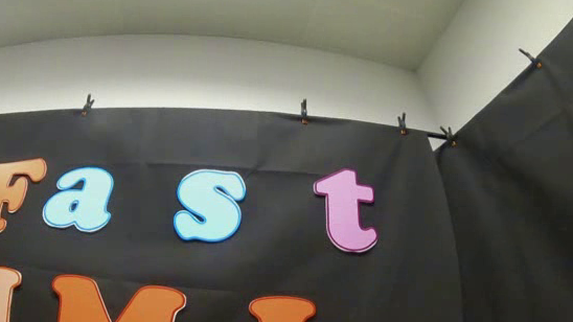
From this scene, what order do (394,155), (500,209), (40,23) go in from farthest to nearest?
(40,23)
(394,155)
(500,209)

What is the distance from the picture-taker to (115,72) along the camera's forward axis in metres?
2.083

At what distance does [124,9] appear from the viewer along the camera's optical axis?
2120 mm

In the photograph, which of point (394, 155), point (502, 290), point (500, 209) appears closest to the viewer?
point (502, 290)

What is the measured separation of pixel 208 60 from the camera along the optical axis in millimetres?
2416

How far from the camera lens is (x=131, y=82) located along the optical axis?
2088mm

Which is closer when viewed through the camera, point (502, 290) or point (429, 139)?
point (502, 290)

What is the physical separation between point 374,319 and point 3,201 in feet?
3.696

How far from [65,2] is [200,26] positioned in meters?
1.106

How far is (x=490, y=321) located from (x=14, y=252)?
4.489 feet

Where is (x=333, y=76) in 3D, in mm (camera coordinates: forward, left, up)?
(2798, -408, 828)

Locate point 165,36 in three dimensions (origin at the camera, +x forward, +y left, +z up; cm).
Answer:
(240.0, 90.2, 117.5)

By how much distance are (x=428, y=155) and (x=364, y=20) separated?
1976mm

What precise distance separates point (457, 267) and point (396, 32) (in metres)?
2.563

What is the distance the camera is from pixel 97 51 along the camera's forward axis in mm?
2121

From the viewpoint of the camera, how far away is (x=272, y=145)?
108.5cm

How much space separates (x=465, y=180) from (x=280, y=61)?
1.981m

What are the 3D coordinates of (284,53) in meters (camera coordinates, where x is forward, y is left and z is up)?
(2.740, -0.011, 1.042)

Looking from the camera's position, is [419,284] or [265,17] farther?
[265,17]

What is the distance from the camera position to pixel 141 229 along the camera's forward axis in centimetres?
80.3

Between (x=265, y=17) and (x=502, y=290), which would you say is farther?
(x=265, y=17)

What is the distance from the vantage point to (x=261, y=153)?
1.054 m

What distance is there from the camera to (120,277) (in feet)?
2.316
